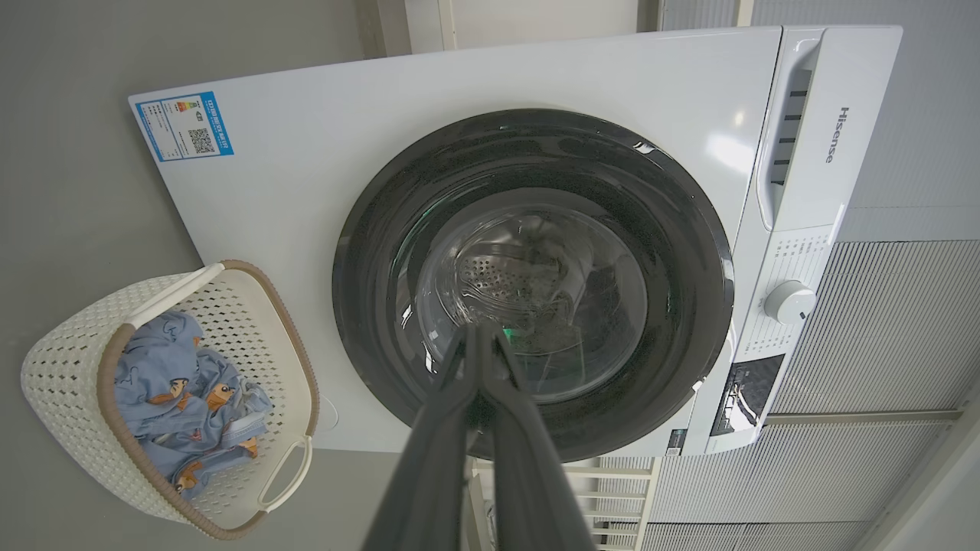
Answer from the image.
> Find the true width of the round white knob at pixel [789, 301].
Approximately 0.052 m
